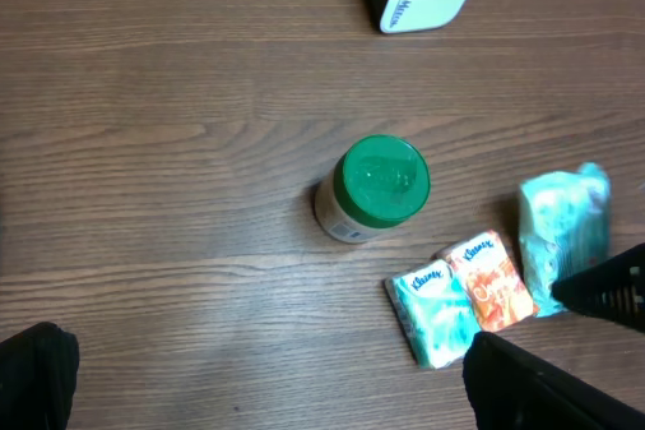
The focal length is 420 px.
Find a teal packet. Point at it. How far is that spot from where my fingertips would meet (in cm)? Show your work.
Where the fingertips would meet: pixel (264, 348), depth ≈ 9.5 cm
Teal packet: pixel (434, 306), depth ≈ 32.6 cm
Forward = object depth − fingertip depth = 32.6 − 9.5 = 23.1 cm
Right of the fingertips ≈ 13.2 cm
Down from the fingertips ≈ 4.9 cm
Straight-line distance = √(forward² + right² + down²) = √(23.1² + 13.2² + 4.9²) = 27.1 cm
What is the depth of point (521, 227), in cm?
37.4
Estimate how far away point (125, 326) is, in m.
0.320
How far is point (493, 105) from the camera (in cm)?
42.4
